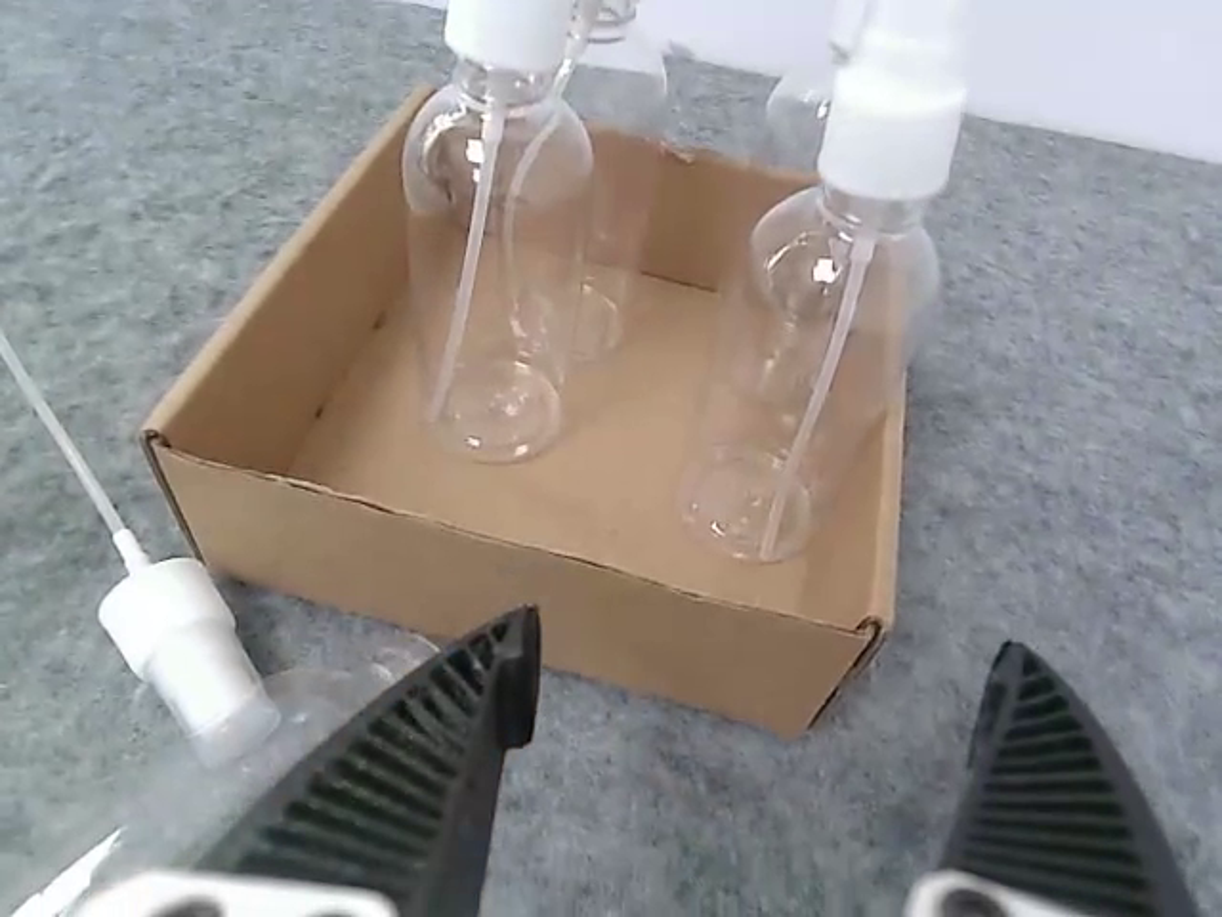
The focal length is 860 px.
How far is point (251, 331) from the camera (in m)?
0.199
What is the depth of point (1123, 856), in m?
0.079
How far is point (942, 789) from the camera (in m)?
0.204
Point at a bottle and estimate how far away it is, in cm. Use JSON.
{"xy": [499, 161], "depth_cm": 18.3}
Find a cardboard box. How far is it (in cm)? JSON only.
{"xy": [298, 438], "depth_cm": 23.8}
